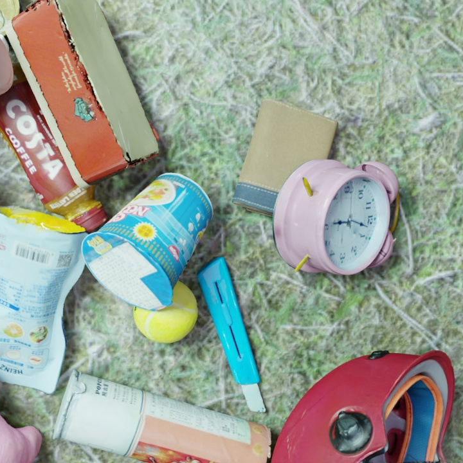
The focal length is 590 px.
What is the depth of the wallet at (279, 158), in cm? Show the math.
Edges: (300, 108), (268, 215)
Physical size ≈ 11.7 cm
Size in pixels = sqrt((300 - 268)^2 + (215 - 108)^2) = 112 px
Distance = focal length * physical size / size in pixels = 590 * 11.7 / 112 = 61.6 cm
